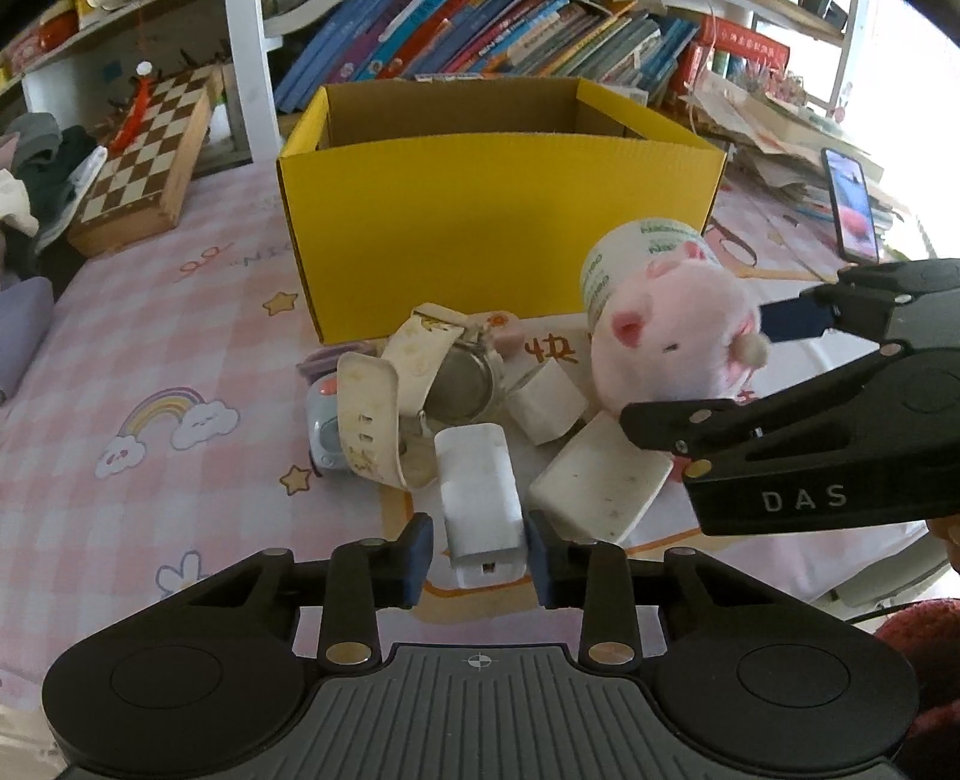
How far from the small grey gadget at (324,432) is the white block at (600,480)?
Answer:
around 0.109 m
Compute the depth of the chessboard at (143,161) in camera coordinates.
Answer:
around 0.329 m
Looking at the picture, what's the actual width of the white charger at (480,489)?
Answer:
around 0.025 m
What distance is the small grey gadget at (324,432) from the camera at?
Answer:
around 0.168 m
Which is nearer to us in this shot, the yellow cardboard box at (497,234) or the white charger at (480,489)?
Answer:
the white charger
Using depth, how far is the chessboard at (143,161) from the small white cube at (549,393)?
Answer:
around 0.504 m
